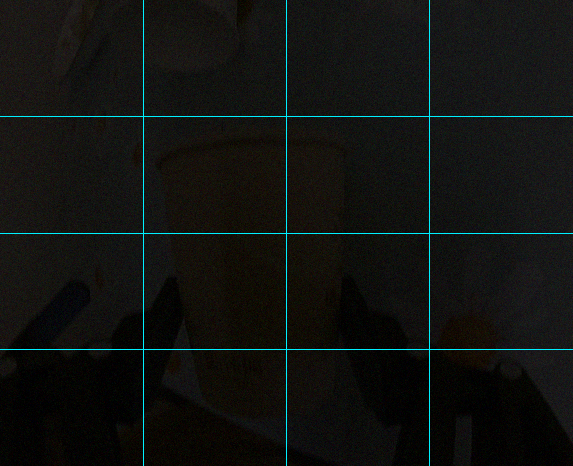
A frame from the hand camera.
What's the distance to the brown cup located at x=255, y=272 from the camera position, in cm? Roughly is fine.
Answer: Roughly 9 cm
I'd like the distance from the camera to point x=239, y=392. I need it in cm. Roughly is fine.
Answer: Roughly 9 cm
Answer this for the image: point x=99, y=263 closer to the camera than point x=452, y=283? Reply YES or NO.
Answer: NO
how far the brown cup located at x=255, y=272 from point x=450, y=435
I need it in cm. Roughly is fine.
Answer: Roughly 6 cm
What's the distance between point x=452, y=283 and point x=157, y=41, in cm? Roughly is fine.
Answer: Roughly 19 cm
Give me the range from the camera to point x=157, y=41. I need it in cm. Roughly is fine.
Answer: Roughly 16 cm
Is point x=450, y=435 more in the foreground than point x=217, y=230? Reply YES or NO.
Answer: YES
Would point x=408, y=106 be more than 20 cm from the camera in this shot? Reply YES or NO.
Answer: NO
